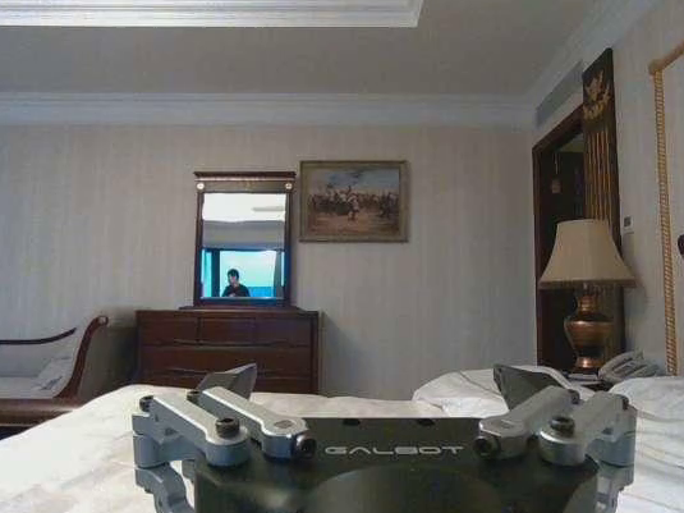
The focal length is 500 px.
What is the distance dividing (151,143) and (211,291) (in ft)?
3.965

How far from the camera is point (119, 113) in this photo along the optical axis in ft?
12.441

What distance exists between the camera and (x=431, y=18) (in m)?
2.790

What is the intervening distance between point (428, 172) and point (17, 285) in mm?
3140

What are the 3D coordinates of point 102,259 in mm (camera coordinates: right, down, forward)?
(-1752, 20, 3702)

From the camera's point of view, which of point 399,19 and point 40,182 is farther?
point 40,182

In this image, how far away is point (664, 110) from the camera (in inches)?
84.23

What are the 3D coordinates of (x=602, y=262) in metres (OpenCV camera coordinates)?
(1.179, 0.029, 2.235)

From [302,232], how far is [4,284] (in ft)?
7.243

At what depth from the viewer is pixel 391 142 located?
12.415 feet

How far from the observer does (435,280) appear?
12.029ft

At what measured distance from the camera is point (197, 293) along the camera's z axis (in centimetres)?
362.0

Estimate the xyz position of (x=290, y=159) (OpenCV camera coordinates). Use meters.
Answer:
(-0.381, -0.727, 3.775)

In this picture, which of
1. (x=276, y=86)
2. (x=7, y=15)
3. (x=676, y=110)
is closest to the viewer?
(x=676, y=110)

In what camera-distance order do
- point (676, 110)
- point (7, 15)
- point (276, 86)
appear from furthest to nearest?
point (276, 86)
point (7, 15)
point (676, 110)

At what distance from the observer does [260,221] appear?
370.2cm

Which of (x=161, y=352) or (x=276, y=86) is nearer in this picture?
(x=161, y=352)

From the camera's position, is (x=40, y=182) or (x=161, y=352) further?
(x=40, y=182)

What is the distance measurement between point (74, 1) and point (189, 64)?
0.711m

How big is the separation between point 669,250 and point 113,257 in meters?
3.466

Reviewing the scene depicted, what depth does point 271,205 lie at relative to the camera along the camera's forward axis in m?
3.712

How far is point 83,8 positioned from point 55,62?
1.974 feet

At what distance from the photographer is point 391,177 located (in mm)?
3754
